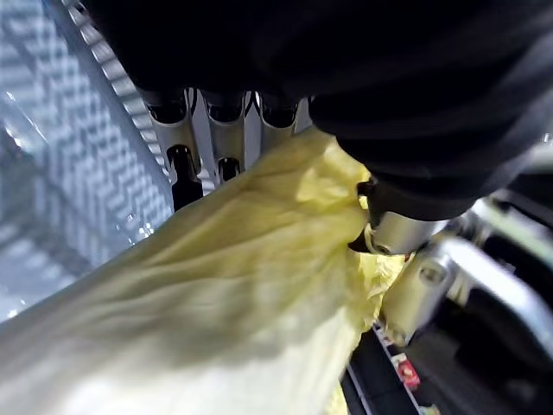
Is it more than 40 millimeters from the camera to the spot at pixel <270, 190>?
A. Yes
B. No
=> A
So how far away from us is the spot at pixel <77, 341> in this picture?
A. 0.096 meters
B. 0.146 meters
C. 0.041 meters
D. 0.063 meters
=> D
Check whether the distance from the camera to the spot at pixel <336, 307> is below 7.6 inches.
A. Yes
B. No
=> A
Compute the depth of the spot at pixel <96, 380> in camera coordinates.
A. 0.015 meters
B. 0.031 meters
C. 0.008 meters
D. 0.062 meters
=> D
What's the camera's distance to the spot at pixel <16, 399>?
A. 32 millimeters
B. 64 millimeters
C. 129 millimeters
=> B
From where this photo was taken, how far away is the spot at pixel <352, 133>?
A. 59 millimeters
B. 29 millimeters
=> A
